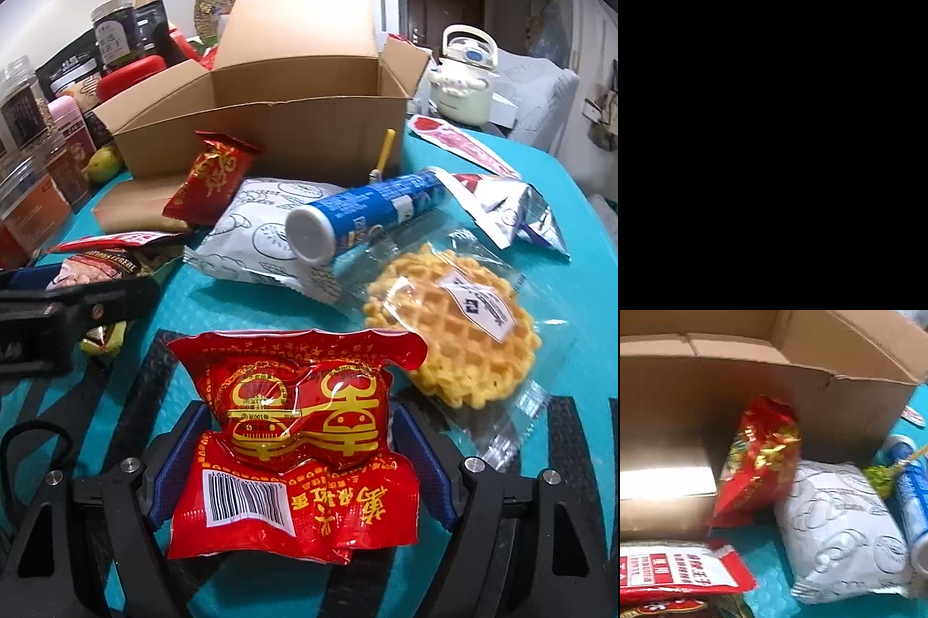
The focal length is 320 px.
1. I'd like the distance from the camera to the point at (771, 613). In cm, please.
Maybe 14.1cm.
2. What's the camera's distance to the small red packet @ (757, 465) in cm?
The small red packet @ (757, 465) sits about 14.1cm away.
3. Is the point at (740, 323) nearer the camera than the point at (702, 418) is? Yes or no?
No
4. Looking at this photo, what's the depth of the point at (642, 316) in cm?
I'd estimate 31.1cm.
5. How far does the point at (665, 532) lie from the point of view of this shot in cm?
Around 14.4cm.
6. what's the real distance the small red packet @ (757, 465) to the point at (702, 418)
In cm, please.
That's roughly 4.3cm.
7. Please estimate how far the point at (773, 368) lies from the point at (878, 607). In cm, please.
That's roughly 13.8cm.
